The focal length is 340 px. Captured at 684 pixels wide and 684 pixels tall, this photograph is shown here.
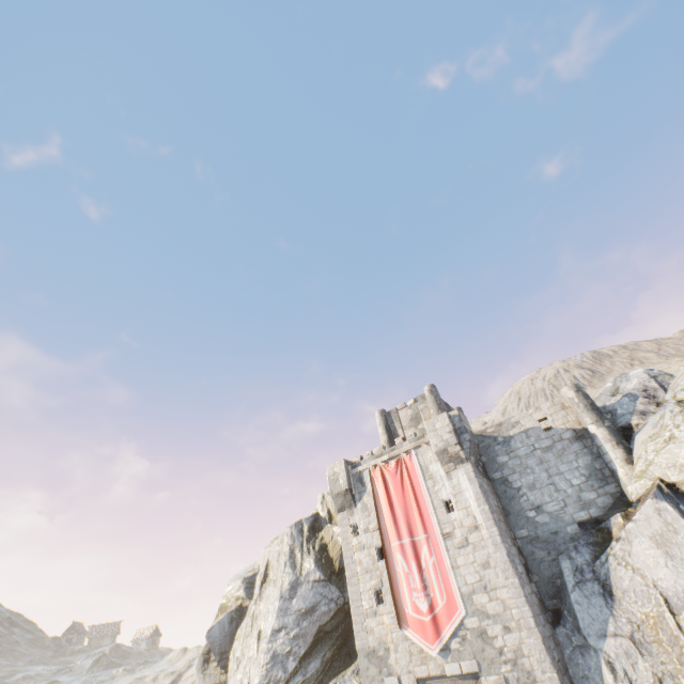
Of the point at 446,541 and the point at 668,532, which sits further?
the point at 446,541

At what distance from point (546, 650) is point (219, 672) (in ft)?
84.8

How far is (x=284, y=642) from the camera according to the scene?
19812mm

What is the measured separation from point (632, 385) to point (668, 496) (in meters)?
7.47

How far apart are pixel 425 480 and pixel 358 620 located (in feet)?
26.1

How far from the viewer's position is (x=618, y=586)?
14.0 meters

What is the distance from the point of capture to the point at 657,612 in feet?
40.7

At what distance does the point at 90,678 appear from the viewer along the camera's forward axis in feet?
188

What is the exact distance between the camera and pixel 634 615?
515 inches

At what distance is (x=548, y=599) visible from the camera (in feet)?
53.1

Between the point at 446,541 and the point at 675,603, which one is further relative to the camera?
the point at 446,541

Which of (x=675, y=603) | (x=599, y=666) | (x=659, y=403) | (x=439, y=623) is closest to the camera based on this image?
(x=675, y=603)

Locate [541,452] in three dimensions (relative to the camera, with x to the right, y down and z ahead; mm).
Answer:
(11083, 6150, 19016)

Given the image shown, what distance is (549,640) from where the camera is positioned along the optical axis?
1423 cm

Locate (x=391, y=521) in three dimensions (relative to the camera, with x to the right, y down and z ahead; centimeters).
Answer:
(275, 992, 1895)

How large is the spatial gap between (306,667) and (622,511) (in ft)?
60.4

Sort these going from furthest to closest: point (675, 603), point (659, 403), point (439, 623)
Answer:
point (659, 403)
point (439, 623)
point (675, 603)

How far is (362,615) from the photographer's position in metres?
18.0

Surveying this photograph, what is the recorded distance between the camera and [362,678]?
1670cm

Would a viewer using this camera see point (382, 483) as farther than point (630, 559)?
Yes

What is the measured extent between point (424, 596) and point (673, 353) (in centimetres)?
8066

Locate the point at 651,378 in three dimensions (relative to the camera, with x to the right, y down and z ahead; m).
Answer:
(16.50, 1.97, 18.23)

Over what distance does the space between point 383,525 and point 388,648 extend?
208 inches
